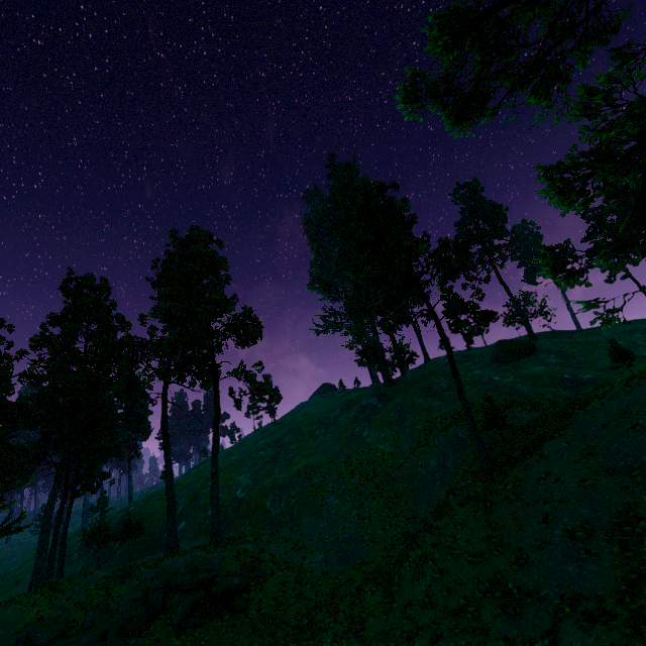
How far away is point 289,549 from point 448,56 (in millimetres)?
30337

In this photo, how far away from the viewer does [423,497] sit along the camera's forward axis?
82.3 feet

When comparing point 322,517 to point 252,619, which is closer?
point 252,619

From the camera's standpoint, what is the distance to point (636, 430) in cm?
1545

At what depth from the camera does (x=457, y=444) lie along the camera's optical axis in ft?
87.5

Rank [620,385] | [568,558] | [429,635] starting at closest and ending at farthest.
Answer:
[568,558], [429,635], [620,385]

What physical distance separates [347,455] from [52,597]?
2613 centimetres

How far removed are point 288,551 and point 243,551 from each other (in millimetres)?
3491

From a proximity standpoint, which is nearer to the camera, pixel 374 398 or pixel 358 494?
pixel 358 494

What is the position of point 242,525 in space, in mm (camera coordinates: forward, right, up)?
(34250, -8509, -21460)

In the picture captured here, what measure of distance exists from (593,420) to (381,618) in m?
15.8

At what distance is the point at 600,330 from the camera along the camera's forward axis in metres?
46.2

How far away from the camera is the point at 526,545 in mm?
14930

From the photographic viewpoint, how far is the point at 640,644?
879cm

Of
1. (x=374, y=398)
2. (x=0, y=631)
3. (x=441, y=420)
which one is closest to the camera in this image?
(x=0, y=631)

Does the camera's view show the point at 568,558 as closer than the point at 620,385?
Yes

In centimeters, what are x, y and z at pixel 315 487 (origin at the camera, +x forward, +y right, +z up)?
(3316, -78, -1684)

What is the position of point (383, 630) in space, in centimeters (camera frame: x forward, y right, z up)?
(1648, 307, -1569)

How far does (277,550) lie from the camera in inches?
985

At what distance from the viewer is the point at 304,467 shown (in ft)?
122

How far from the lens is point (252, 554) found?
2359 cm

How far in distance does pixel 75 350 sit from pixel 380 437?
108 feet

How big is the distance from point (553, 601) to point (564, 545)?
2079mm
